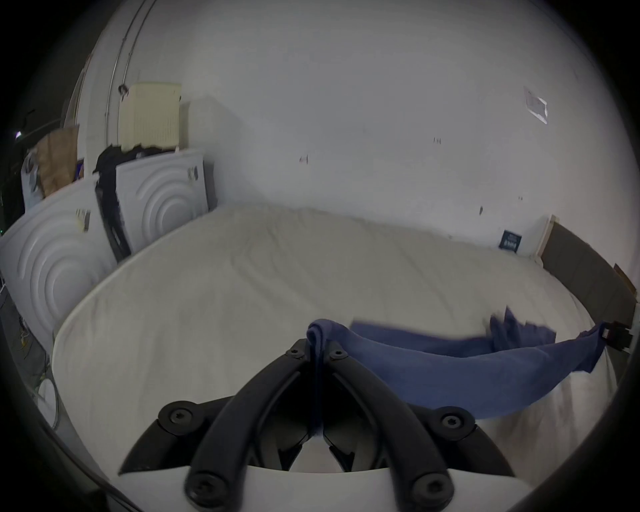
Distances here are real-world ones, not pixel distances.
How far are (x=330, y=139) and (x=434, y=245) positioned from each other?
26.67 inches

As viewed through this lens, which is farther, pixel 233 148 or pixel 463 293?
pixel 233 148

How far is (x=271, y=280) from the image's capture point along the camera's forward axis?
16.79 inches

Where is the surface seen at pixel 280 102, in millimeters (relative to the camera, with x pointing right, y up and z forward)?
(-202, 791, 751)

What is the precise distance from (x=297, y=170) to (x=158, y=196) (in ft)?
2.338

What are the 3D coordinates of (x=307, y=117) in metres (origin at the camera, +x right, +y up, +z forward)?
(-0.061, 0.684, 0.768)

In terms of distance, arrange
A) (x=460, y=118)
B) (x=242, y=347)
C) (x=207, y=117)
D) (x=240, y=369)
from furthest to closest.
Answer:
(x=207, y=117), (x=460, y=118), (x=242, y=347), (x=240, y=369)

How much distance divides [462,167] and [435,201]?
0.764ft

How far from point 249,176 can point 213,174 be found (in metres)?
0.294

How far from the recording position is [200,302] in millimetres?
342

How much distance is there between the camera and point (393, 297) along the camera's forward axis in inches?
16.03

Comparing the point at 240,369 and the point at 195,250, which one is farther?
the point at 195,250

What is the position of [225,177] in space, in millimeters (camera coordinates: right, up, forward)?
(-594, 499, 1031)

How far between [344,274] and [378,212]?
1.864 ft

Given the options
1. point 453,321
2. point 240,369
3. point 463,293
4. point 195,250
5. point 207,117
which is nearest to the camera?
point 240,369

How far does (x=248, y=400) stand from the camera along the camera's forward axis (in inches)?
2.01

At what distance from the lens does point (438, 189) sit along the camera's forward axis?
777 mm

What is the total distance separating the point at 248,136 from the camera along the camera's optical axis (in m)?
0.875

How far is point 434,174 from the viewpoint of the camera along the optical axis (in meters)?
0.750

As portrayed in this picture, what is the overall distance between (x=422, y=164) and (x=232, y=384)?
1018 millimetres

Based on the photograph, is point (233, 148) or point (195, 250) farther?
point (233, 148)

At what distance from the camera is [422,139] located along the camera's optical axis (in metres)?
0.689

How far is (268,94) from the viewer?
73.7 centimetres
